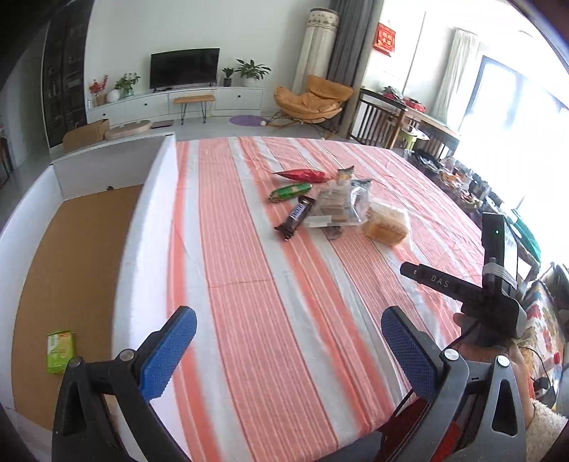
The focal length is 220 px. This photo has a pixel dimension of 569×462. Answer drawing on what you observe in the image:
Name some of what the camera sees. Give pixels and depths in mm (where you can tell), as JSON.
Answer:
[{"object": "white box", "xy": [139, 227], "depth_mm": 157}, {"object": "cluttered side table", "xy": [462, 178], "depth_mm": 854}, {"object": "chocolate bar", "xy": [295, 217], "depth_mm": 336}, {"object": "striped tablecloth", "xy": [249, 256], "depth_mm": 288}, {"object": "TV", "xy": [185, 68]}, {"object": "yellow chair", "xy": [309, 100], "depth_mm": 2018}]

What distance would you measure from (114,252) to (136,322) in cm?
20.7

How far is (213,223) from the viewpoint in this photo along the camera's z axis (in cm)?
31.8

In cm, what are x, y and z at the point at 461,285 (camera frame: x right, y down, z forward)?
(16.6, 3.9, 15.7)

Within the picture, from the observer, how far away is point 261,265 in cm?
28.1

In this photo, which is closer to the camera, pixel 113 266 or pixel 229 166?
pixel 113 266

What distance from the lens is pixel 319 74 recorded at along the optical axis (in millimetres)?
2138

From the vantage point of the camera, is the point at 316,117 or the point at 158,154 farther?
the point at 316,117

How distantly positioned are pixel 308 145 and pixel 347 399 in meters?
0.637

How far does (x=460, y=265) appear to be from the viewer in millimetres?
364

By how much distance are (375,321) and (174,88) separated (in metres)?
3.064

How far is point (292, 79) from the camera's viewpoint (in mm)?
2362

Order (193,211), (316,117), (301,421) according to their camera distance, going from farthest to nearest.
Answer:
(316,117) > (193,211) > (301,421)

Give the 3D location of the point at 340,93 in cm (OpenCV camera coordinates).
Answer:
(60.0, -171.9, 201.0)

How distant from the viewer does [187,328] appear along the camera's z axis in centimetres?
9.7

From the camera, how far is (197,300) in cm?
23.0

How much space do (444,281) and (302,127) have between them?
266.0 centimetres

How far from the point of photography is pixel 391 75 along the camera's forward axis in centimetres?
190.5
